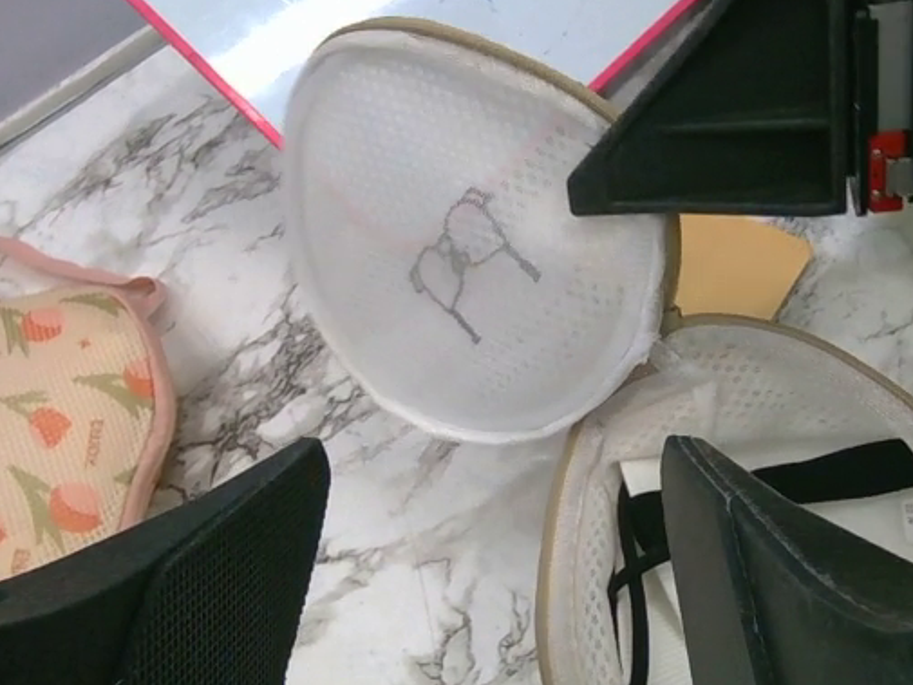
**Is the target, the black squiggle at (469, 259), left or right of where the fingers are?**
left

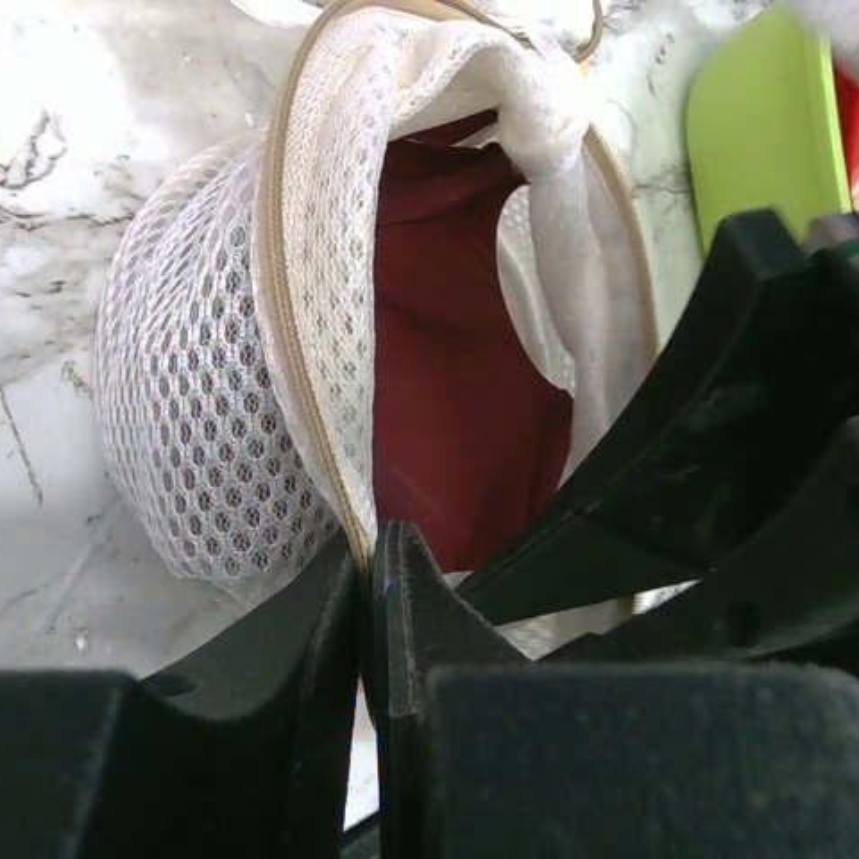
**Is the target, the laundry bag at (201, 432), left or right of where the fingers are?**
left

